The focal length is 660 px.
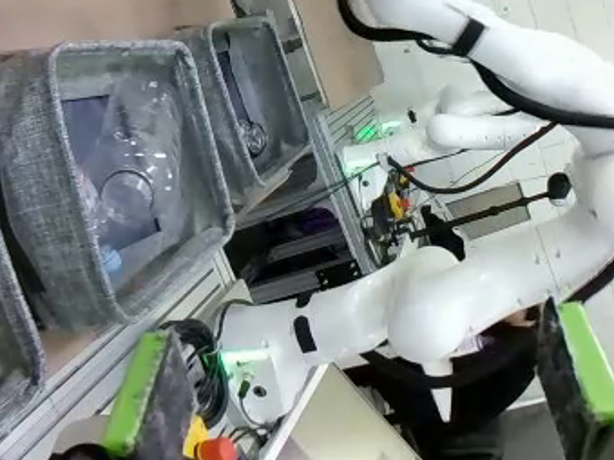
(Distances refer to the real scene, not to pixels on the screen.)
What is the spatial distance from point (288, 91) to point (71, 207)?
0.640 m

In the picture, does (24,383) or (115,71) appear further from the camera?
(115,71)

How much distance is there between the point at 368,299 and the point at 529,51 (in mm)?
438

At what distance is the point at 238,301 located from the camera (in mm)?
1118

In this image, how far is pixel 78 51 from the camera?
18.93 inches

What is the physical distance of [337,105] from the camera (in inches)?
80.18

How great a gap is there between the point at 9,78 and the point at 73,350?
0.243 m

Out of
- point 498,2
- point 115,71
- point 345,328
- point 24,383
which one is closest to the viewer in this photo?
point 24,383

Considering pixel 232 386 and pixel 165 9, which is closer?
pixel 165 9

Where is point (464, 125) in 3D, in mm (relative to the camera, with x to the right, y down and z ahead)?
(521, -341, 2100)

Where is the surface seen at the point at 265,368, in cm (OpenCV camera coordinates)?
(-6.5, 21.6, 100.1)

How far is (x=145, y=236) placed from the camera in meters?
0.686

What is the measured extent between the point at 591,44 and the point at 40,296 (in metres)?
3.338

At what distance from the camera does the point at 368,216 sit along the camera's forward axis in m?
2.055

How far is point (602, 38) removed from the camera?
10.265 ft

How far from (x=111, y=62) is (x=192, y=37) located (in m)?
0.192

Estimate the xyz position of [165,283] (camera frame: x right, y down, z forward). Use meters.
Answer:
(-0.126, 0.049, 0.576)

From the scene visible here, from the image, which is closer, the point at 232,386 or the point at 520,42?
the point at 520,42

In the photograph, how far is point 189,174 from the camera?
73.5 centimetres

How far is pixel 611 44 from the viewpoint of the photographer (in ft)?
10.251

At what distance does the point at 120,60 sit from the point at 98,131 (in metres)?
0.080

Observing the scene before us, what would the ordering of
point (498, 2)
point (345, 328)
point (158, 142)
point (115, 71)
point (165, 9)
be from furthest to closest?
point (498, 2)
point (345, 328)
point (165, 9)
point (158, 142)
point (115, 71)

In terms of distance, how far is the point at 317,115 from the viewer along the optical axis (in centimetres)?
195.0
